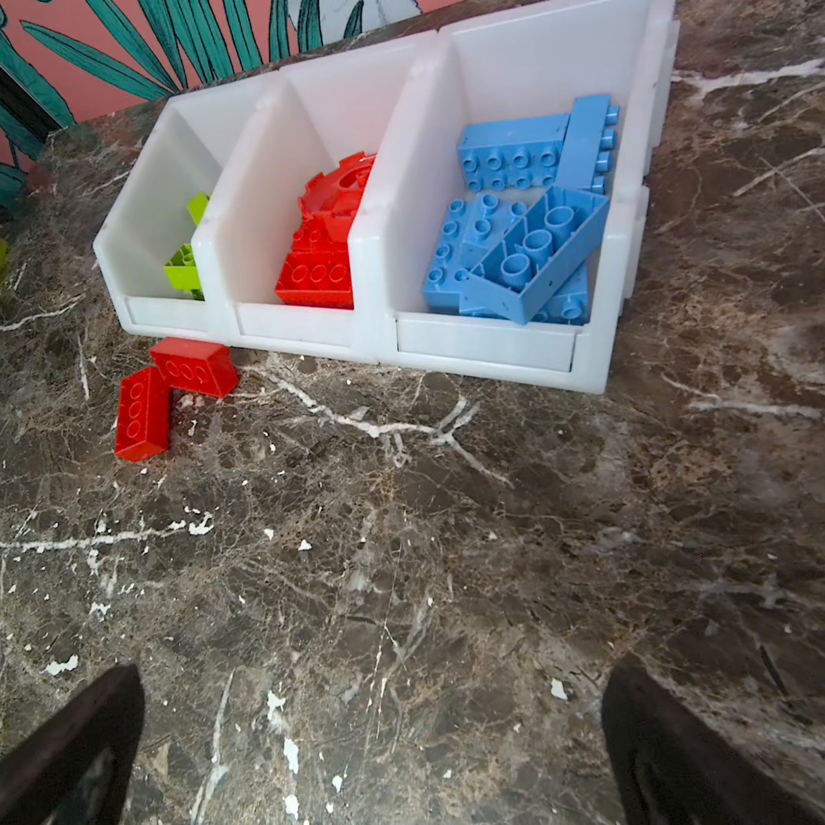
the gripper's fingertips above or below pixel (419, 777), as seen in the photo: Above
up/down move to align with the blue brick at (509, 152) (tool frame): Up 10cm
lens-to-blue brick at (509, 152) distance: 28cm
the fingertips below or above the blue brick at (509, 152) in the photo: Below
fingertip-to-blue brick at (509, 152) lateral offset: Right 9cm
